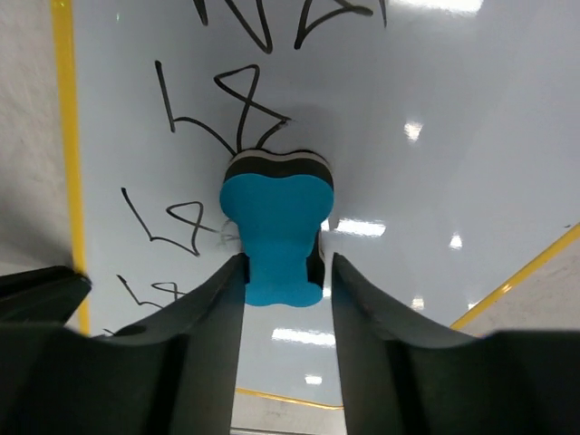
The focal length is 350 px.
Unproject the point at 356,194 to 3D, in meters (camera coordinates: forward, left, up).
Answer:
(0.146, -0.027, 0.012)

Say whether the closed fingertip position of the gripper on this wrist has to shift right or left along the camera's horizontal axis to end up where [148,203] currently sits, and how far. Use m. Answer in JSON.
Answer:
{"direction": "left", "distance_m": 0.061}

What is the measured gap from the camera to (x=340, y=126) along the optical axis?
0.412ft

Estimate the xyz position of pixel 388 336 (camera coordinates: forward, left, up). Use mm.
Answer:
(68, -19, -22)

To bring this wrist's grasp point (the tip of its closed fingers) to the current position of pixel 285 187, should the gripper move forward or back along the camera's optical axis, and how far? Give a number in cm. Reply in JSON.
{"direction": "back", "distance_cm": 2.8}

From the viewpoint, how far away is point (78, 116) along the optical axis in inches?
5.02

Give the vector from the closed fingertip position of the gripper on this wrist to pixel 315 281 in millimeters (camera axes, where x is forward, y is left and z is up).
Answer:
(2, -12, -8)

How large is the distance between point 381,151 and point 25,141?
0.137m

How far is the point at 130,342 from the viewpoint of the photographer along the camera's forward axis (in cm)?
6.1

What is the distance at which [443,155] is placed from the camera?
13.2 centimetres

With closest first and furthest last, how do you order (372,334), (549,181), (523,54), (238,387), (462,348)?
(462,348), (372,334), (523,54), (549,181), (238,387)

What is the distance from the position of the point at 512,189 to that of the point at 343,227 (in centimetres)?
7.0

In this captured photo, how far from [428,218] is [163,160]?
0.113m

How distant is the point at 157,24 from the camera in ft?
0.348

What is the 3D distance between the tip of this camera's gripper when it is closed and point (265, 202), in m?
0.035

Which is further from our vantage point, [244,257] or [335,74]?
[244,257]

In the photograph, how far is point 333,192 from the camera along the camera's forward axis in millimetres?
122

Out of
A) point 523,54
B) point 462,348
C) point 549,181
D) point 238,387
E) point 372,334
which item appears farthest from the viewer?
point 238,387

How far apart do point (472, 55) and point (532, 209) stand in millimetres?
76

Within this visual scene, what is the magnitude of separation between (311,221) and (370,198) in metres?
0.032

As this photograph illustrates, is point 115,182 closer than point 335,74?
No

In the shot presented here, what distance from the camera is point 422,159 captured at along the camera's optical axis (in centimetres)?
13.3

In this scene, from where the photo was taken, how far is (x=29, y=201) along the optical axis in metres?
0.157

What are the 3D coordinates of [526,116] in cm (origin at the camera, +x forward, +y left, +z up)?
(12.0, -8.1, 3.6)

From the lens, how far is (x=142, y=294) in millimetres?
198

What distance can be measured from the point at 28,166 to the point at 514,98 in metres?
0.185

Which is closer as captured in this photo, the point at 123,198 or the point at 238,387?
the point at 123,198
